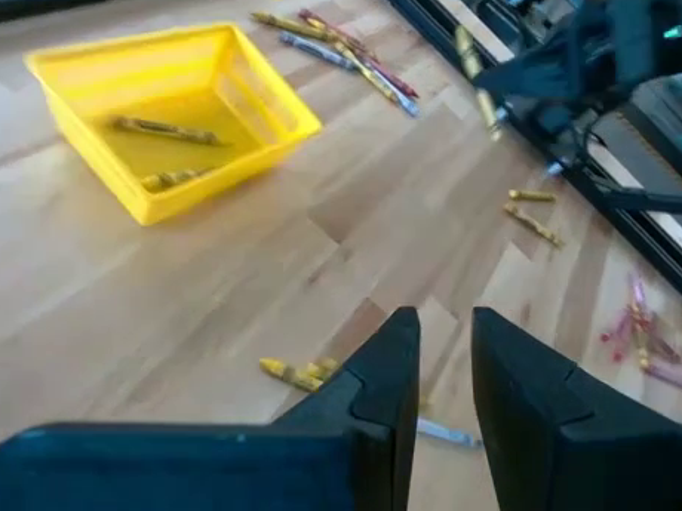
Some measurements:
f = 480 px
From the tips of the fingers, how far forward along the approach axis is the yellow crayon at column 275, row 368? 0.174 m
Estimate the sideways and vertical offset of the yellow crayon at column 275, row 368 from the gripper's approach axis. 0.097 m left and 0.127 m down
